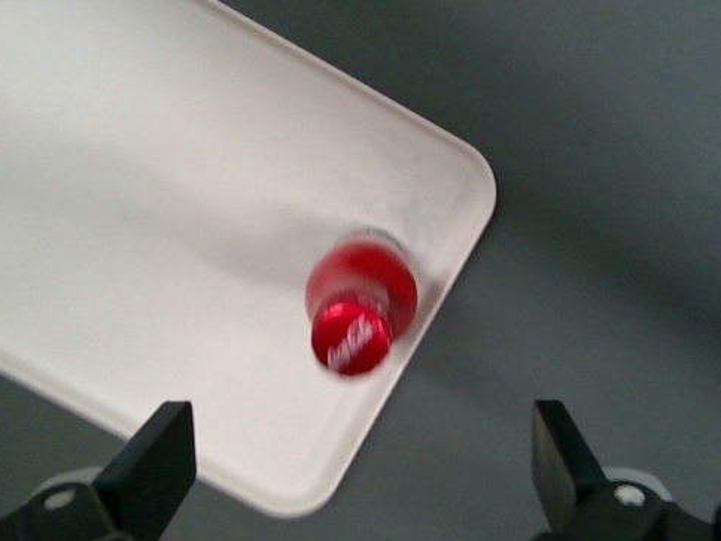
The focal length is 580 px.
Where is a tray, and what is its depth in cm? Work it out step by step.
Position in the image: (139, 169)
Opposite edges: (32, 388), (243, 18)
Size in the image = √((243 - 32)² + (388 - 18)²) = 426 px
True size ≈ 27.3 cm
Distance = focal length × true size / size in the image = 580 × 27.3 / 426 = 37.2 cm
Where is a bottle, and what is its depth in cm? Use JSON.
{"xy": [347, 327], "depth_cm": 19.9}
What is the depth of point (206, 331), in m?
0.369
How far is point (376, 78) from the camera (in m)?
0.367
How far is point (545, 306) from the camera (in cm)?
38.0
